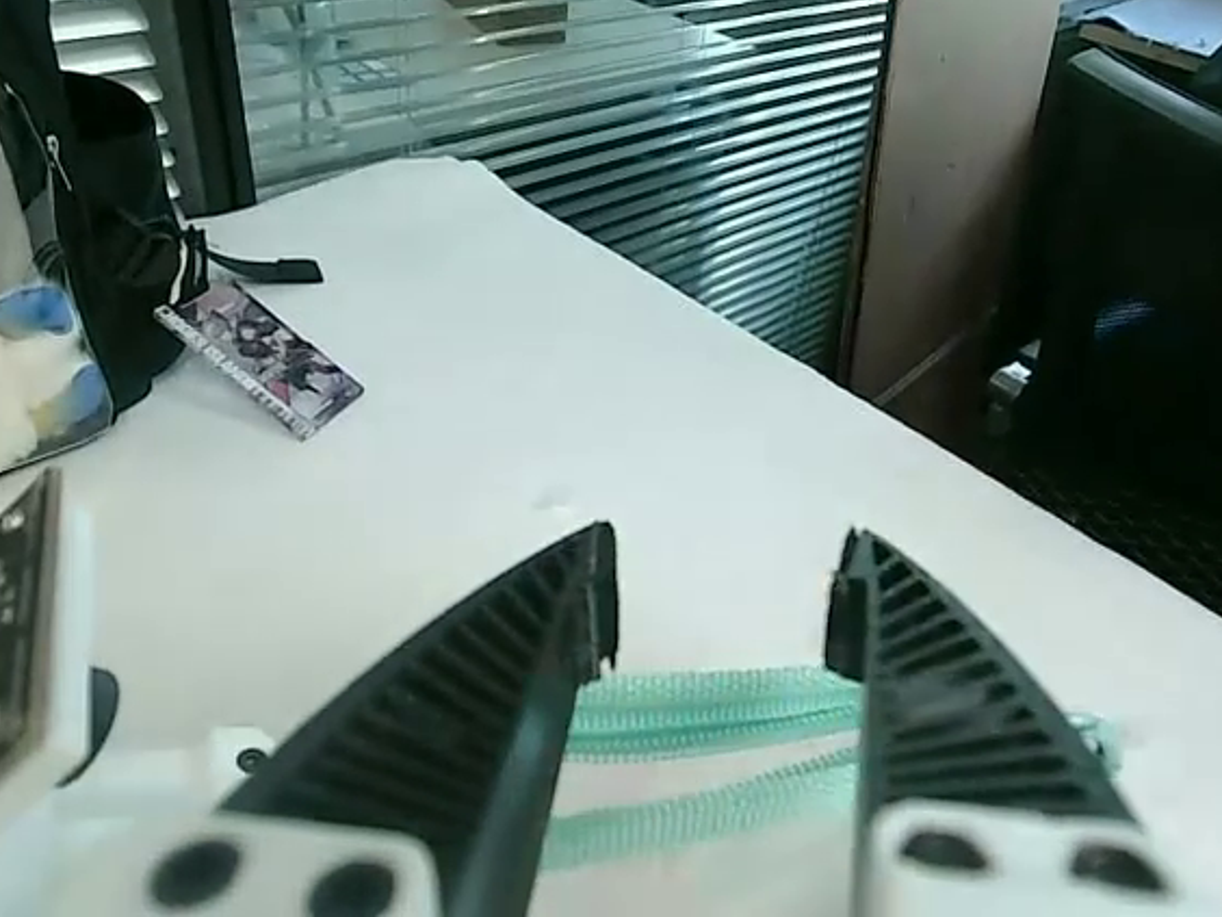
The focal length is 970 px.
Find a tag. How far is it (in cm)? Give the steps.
Position in the image: (263, 358)
Opposite edges: (195, 298), (335, 415)
Size in pixels = √((335 - 195)² + (415 - 298)²) = 182 px
Actual size ≈ 10.1 cm
Distance from the camera = focal length × actual size / size in pixels = 970 × 10.1 / 182 = 53.8 cm
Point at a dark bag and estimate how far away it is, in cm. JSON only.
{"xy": [55, 202], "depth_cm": 42.5}
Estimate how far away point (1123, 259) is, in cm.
68.1
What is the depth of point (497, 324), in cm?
61.9
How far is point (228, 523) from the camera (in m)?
0.46
